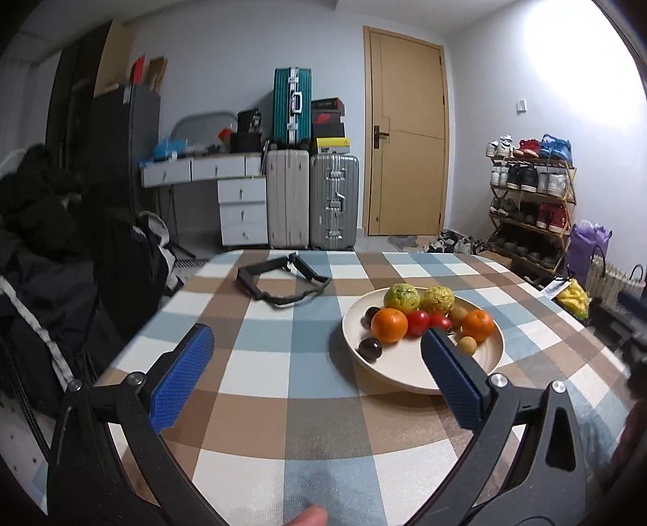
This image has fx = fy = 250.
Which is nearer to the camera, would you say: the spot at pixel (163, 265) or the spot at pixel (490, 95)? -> The spot at pixel (163, 265)
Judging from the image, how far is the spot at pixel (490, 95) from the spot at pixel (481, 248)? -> ~1.78 m
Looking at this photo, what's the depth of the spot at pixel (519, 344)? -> ~0.29 m
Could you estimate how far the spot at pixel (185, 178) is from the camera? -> ~1.89 m
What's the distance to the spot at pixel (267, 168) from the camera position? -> ~1.88 m
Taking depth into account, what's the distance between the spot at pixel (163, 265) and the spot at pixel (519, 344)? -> ~1.00 m
